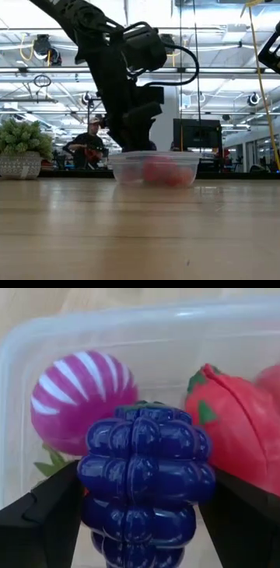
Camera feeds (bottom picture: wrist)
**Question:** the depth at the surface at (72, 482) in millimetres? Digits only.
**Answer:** 81

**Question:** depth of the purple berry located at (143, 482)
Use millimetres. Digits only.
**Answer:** 76

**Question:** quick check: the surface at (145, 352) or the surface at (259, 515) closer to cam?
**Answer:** surface at (259, 515)

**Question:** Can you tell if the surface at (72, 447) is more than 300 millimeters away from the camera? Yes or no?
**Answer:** No

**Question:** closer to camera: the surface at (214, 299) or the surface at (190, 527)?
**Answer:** surface at (190, 527)

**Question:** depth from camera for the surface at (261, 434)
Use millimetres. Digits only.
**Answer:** 107

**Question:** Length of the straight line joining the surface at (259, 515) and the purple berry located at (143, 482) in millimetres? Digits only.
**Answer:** 32

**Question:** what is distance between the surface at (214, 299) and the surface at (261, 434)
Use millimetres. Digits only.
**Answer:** 99

